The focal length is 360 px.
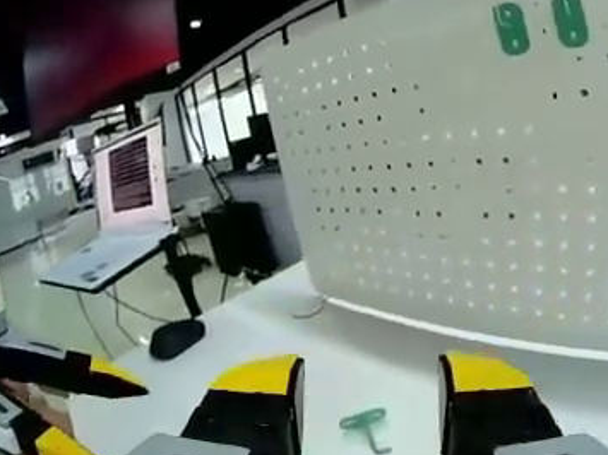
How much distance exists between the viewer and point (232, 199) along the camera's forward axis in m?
2.954

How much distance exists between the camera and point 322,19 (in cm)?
382.5

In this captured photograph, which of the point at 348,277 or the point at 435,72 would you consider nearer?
the point at 435,72

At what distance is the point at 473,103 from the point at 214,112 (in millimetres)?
5619

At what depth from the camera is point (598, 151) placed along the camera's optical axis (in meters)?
0.203

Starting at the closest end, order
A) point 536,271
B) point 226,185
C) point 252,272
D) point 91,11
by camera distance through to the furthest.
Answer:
point 536,271 < point 91,11 < point 252,272 < point 226,185

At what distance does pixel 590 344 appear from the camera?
25.8 cm

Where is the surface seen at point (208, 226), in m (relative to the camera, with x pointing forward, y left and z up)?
(2.955, 0.803, -0.005)

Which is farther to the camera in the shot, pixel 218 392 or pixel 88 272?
pixel 88 272

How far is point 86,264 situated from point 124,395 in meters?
0.578

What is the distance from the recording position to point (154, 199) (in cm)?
76.4

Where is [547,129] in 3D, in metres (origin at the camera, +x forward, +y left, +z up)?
(0.230, -0.190, 0.075)

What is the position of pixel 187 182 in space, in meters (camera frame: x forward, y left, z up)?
(4.820, 1.629, 0.589)

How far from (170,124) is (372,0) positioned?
3.885 m

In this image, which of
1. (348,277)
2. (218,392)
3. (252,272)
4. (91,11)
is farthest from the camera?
(252,272)

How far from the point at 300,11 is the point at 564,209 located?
4.666 m

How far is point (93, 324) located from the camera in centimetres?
258.9

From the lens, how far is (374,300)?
0.469m

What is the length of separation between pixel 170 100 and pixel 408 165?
625.6 cm

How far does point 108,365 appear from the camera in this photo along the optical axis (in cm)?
24.2

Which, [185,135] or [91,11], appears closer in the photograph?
[91,11]

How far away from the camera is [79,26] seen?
0.609 meters

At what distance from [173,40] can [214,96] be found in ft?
17.073
